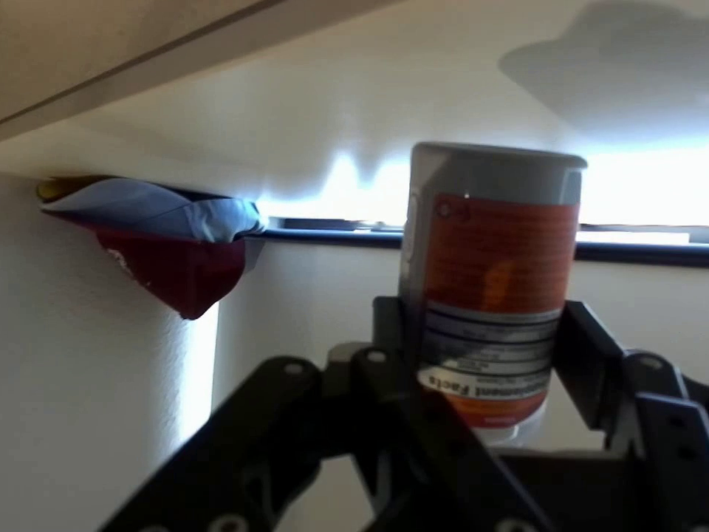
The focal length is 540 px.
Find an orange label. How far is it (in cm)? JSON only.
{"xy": [496, 258], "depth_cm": 14.2}
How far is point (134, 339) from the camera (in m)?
0.805
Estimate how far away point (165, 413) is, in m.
0.856
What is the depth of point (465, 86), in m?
0.217
